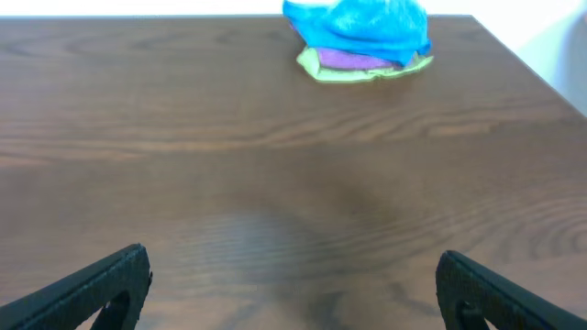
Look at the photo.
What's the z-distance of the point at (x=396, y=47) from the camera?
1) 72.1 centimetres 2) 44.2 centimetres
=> 2
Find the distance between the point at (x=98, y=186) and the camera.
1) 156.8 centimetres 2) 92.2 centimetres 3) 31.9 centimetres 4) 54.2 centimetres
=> 3
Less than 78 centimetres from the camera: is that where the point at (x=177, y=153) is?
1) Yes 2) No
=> 1
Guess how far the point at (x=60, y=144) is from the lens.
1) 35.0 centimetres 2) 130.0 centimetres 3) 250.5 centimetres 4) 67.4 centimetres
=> 1
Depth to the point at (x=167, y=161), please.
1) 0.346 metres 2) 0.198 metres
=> 1
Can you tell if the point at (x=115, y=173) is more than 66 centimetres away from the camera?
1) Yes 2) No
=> 2
